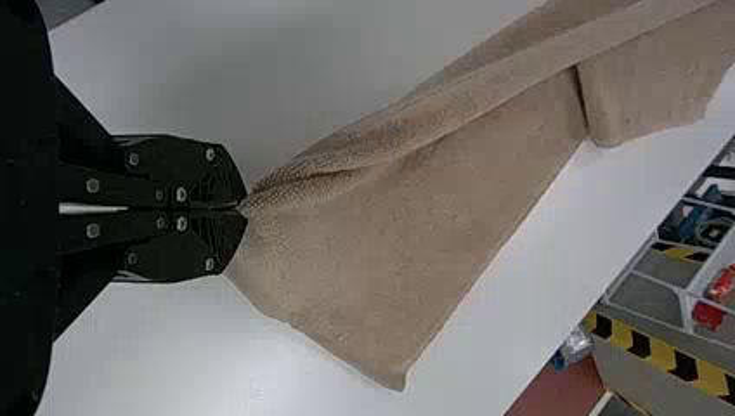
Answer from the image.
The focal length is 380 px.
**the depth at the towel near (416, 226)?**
Maybe 38.3 cm.

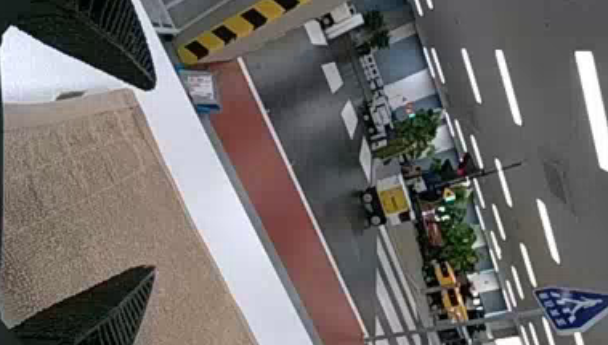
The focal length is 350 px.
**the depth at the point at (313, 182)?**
Maybe 360.4 cm.

